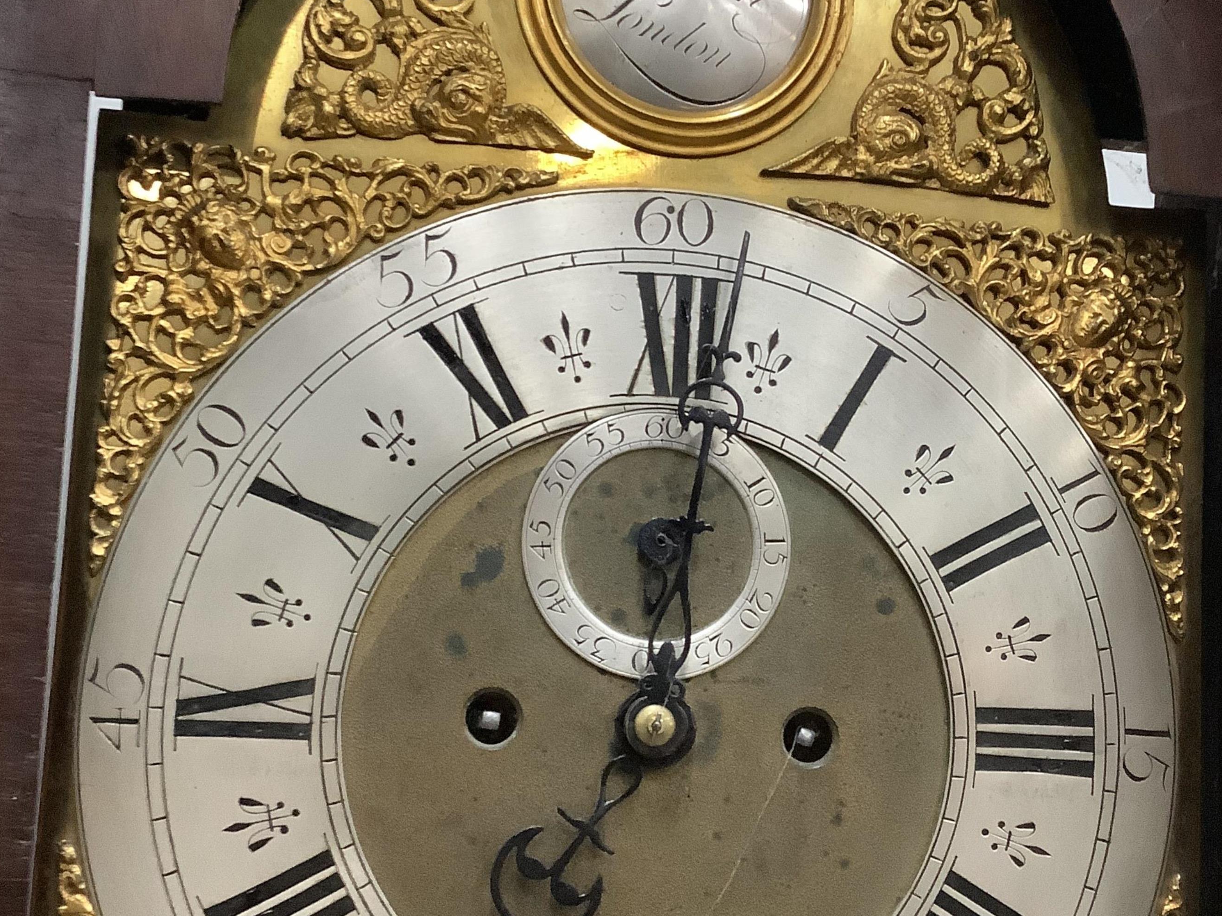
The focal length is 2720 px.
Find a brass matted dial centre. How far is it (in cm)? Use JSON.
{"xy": [690, 825], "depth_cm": 71.4}
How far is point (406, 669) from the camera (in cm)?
70.7
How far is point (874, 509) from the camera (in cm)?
72.9
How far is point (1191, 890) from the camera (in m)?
0.73
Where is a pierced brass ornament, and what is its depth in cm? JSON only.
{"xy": [233, 269], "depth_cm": 71.1}
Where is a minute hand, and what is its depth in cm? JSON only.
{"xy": [692, 519], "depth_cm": 71.0}
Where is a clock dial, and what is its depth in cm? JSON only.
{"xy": [474, 715], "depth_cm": 71.1}
